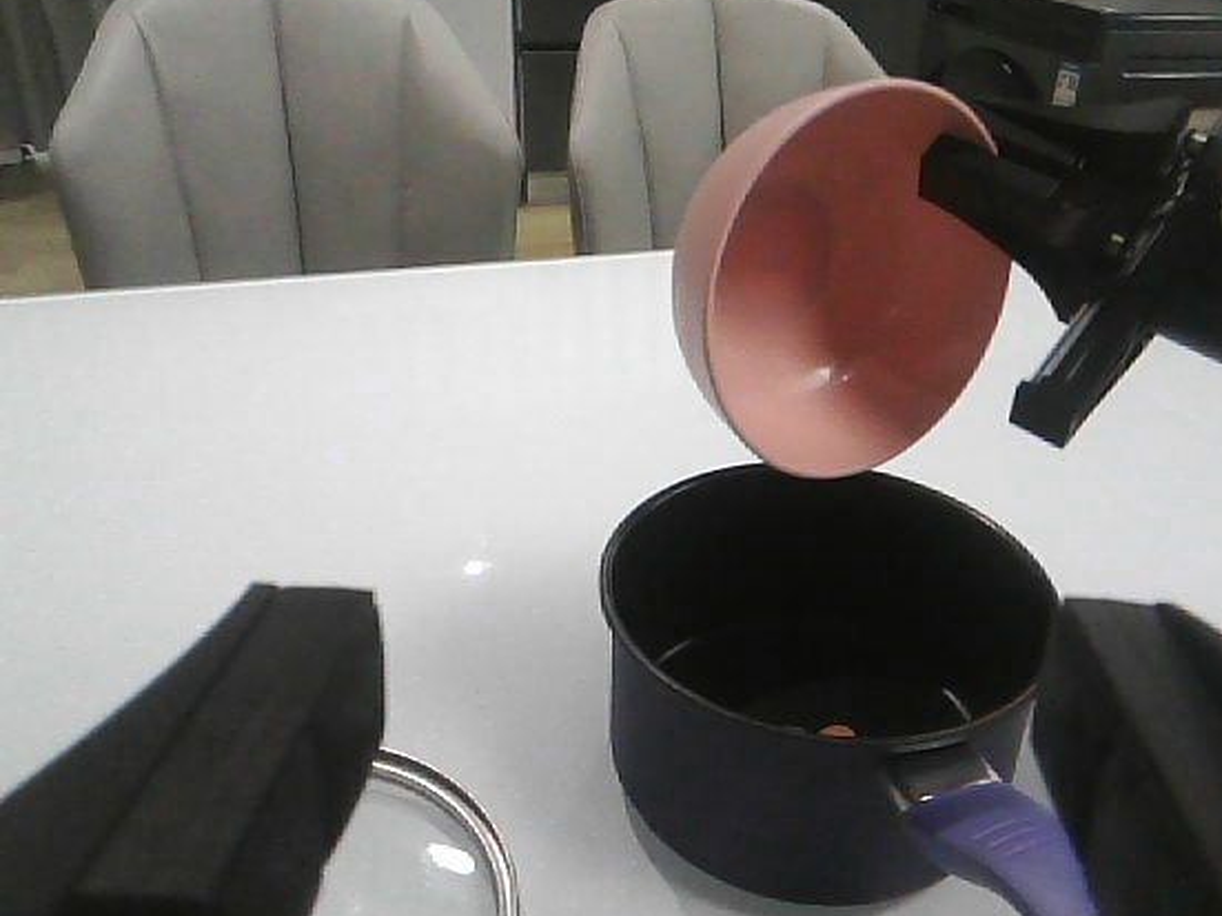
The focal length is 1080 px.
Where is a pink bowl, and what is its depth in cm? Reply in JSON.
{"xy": [839, 302], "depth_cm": 40.6}
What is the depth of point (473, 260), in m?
1.309
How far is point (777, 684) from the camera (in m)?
0.470
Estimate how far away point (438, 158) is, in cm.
128.3
